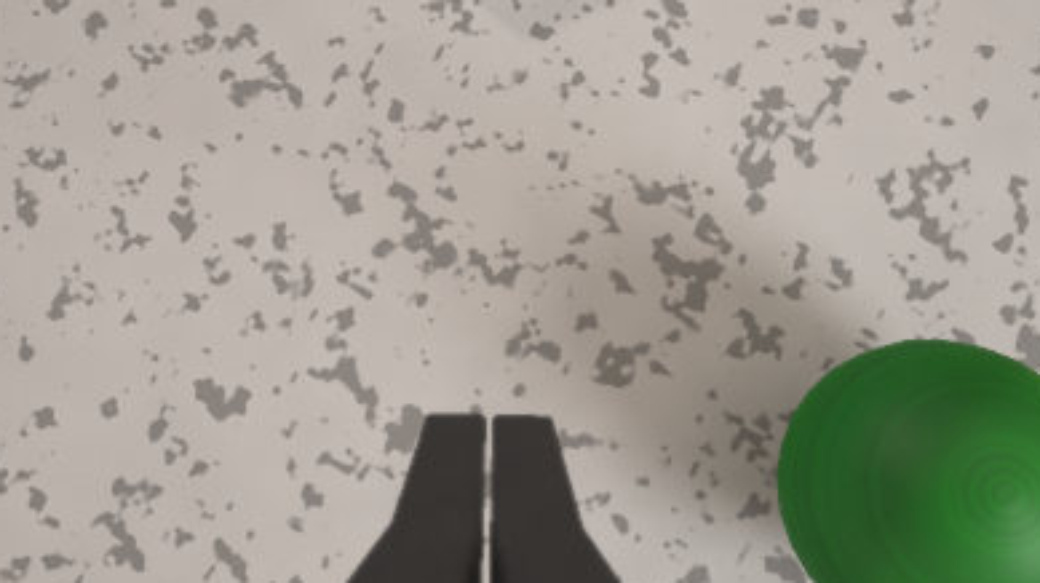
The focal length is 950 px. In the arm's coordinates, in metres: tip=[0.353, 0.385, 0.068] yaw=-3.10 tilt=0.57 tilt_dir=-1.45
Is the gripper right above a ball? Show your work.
Ball: at (945, 496)
Going straight down, the gripper lands at: (515, 465)
Gap right in the image: about 0.083 m
Gap up in the image: about -0.003 m
Image right, in the arm's axes = (cos(yaw), sin(yaw)) = (cos(-3.10), sin(-3.10)) = (-0.999, -0.042)
Image up, in the arm's axes = (-sin(yaw), cos(yaw)) = (0.042, -0.999)
Move = gap right * image right + gap up * image up = 0.083 * (-0.999, -0.042) + (-0.003) * (0.042, -0.999) = (-0.083, 0.000) m
Goal = tip + move = (0.353, 0.385) + (-0.083, 0.000) = (0.270, 0.385) m
Distance to move = sqrt((-0.083)^2 + 0.000^2) = 0.083 m
Lined up (within 0.02 m)? 0.083 >= 0.02, so no
